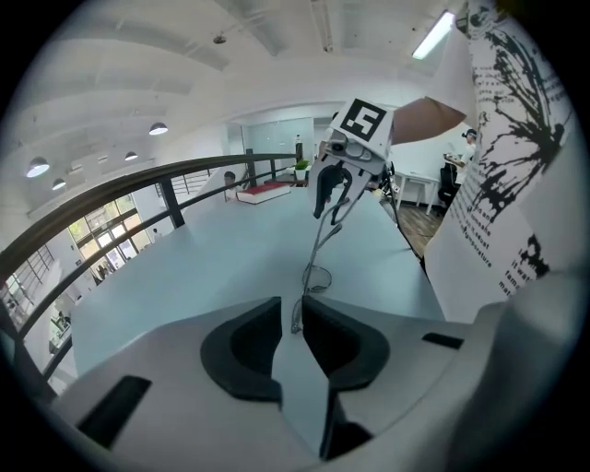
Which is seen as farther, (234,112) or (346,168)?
(234,112)

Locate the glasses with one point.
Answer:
(318, 275)

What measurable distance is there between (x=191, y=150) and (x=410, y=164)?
6.303 meters

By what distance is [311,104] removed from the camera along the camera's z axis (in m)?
2.637

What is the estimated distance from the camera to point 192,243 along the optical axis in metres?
0.373

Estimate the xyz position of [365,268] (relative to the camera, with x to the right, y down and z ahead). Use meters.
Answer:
(0.144, 0.076, 0.253)

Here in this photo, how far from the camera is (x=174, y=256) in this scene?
316 millimetres

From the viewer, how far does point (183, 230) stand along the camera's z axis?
1.507ft

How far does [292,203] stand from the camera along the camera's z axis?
63.7 centimetres

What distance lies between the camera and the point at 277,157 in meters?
1.796

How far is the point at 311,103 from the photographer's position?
2.603 metres

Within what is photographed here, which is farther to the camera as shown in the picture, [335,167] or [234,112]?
[234,112]

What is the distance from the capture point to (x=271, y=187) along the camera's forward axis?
2.485ft

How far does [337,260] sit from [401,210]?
2.970m

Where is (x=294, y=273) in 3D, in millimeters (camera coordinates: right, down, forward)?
(2, 82, 259)

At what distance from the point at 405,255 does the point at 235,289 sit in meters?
0.369

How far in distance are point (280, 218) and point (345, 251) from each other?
0.262 meters

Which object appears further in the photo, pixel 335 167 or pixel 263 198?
pixel 263 198
